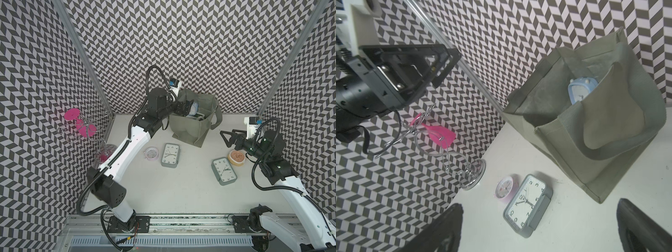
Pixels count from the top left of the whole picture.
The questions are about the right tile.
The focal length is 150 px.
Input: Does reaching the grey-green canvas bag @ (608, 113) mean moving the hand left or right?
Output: right
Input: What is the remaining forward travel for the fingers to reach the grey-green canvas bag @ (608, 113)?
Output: roughly 16.3 centimetres
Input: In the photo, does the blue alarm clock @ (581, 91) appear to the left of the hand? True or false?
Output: false
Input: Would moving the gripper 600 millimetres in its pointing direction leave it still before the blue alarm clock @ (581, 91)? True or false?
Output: false
